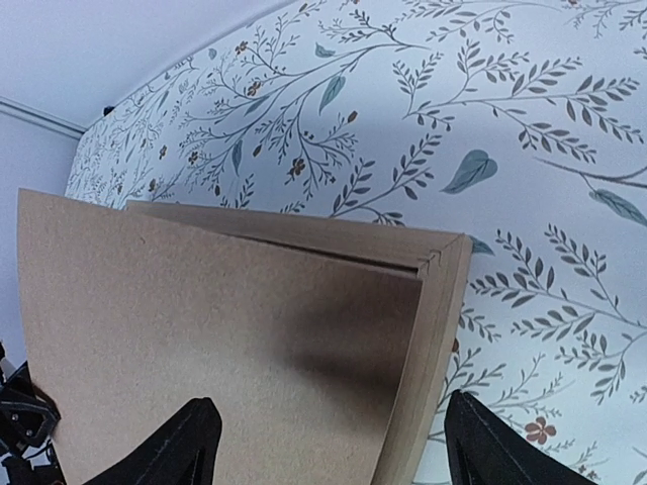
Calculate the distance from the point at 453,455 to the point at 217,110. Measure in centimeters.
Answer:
32.5 centimeters.
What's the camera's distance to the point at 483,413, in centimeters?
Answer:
7.5 centimeters.
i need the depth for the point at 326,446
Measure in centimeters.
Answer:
15.7 centimeters.
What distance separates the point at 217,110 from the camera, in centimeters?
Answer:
30.6 centimeters.
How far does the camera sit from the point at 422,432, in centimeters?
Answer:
13.8 centimeters.
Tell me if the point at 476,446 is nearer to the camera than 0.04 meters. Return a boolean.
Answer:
False
